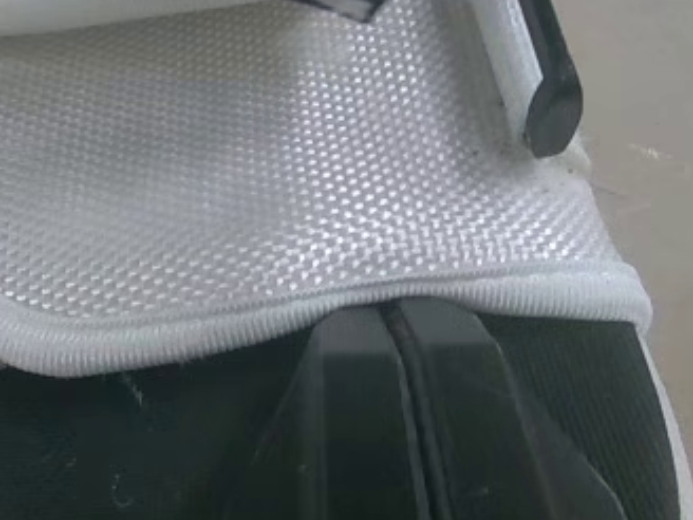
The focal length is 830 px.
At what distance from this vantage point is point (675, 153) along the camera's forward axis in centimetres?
14.7

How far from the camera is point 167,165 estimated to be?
0.108 metres

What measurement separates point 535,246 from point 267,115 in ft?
0.126

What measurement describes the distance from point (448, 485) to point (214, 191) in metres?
0.056

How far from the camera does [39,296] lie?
0.327 feet

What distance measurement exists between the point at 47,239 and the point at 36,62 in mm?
31

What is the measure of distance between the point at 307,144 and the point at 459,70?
0.023m

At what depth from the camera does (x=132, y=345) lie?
9.6 cm

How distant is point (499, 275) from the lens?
9.9 cm

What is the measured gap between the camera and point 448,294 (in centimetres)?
9.5

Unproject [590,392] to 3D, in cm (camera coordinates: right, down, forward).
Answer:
(2.9, 1.6, 10.1)

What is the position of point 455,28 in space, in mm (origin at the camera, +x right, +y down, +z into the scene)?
(15, -31, 116)

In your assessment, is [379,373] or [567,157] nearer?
[379,373]

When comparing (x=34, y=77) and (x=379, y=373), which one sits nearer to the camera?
(x=379, y=373)

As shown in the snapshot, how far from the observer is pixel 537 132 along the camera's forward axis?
10.2 cm

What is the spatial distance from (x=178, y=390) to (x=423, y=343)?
31 mm

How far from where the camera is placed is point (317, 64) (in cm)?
11.4

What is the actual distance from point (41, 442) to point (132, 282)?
22 millimetres

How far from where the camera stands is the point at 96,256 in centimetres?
10.2

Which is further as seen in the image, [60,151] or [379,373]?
[60,151]

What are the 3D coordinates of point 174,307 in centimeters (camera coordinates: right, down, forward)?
(-2.0, 0.6, 9.7)
